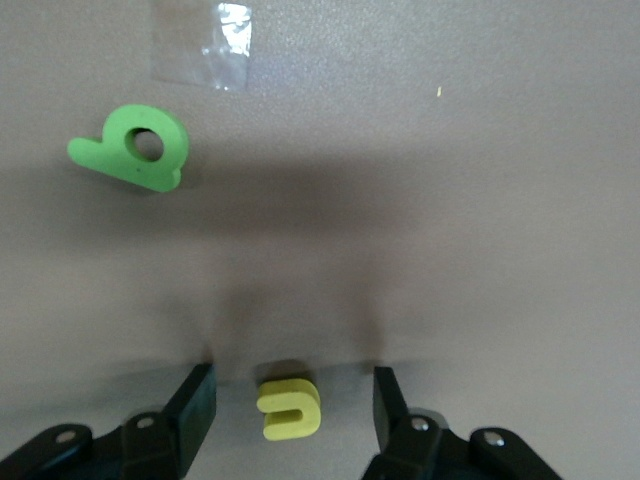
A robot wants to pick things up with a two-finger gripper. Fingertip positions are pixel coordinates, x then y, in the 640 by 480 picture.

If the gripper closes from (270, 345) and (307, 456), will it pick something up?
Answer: Yes

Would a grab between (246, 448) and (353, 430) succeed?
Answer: No

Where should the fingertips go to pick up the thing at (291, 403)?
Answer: [[235, 415], [346, 393]]

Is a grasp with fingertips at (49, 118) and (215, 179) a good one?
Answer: Yes

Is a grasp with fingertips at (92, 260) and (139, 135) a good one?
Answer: No

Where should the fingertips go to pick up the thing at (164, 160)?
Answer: [[120, 207], [155, 65]]

